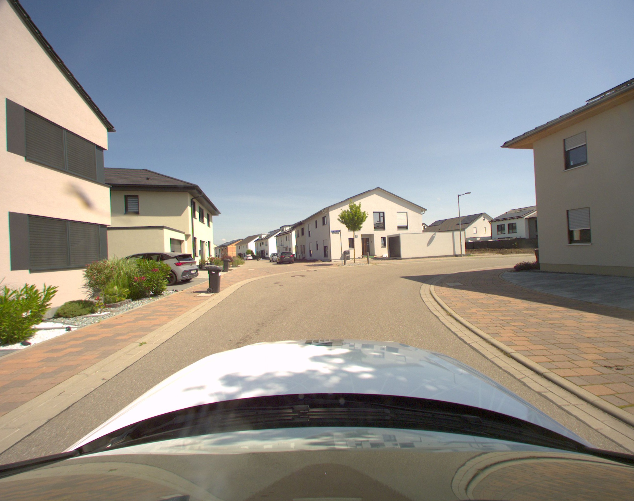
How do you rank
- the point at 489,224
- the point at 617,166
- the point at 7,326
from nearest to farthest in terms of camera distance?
the point at 7,326
the point at 617,166
the point at 489,224

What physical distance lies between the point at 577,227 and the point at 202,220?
24.4m

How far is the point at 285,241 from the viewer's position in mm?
56477

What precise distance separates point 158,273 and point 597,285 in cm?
1337

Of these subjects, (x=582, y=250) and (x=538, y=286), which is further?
(x=582, y=250)

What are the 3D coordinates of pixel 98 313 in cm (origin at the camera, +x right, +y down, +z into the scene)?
(-570, 162, 607)

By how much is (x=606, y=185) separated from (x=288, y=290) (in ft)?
38.0

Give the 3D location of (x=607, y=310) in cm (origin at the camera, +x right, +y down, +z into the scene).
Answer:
(567, 120, 470)

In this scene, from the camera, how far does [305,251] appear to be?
38562 millimetres

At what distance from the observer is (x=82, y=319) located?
557cm

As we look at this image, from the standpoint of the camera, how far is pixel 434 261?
2023 centimetres

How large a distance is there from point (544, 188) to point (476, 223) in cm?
5630

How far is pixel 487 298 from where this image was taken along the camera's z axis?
6.37 metres

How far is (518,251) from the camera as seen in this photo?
27.6 meters

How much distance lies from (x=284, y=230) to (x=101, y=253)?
51696 millimetres

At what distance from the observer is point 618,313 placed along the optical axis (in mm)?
4483

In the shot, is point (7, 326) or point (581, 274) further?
point (581, 274)

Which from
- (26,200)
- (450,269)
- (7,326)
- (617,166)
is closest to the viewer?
(7,326)

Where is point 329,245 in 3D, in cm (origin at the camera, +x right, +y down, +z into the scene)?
(94, -40, 2728)

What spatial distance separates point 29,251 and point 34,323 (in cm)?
377

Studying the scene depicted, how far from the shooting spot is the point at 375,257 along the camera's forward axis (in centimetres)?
2708

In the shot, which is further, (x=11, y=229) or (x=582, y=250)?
(x=582, y=250)

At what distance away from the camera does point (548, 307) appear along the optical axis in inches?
205
